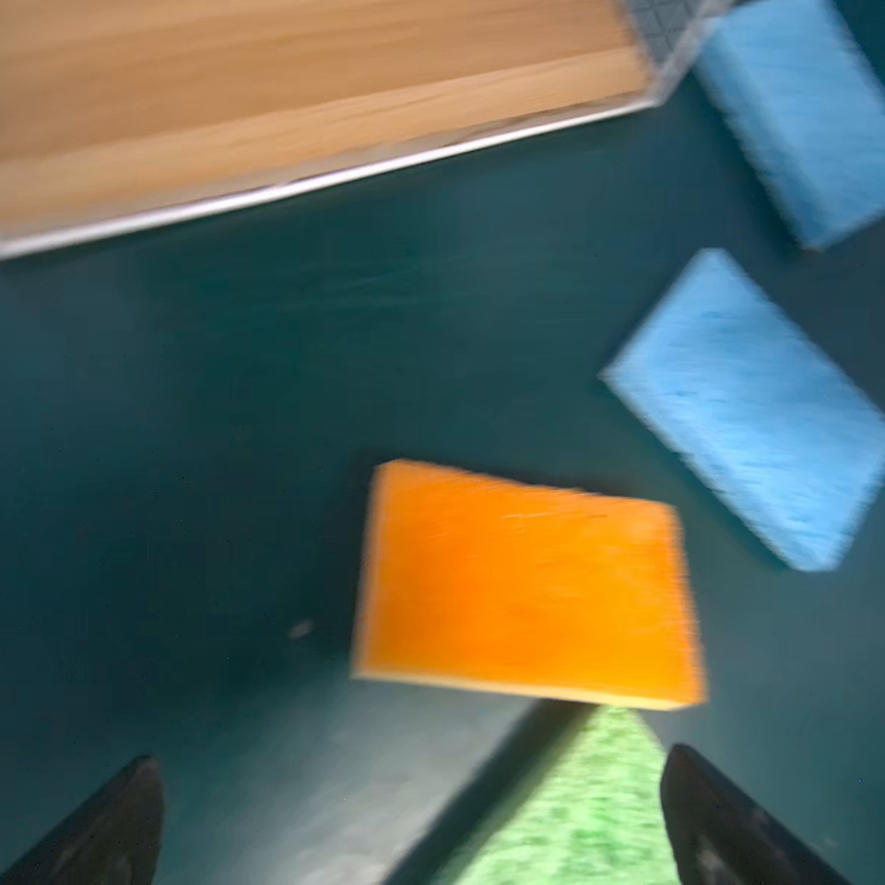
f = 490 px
**Cutting away the image from the bottom up, is the orange sponge at x=523, y=591 gone before the blue sponge at x=720, y=373?
A. no
B. yes**
B

**Copying the photo's arrangement of the green sponge at x=582, y=831 and the blue sponge at x=720, y=373 onto a shelf, which side would the blue sponge at x=720, y=373 occupy, left or right?
A. left
B. right**
B

**A person stands opposite the camera, facing it. Is 'reach right from the orange sponge at x=523, y=591' the right advice for getting the blue sponge at x=720, y=373?
A. no
B. yes**
A

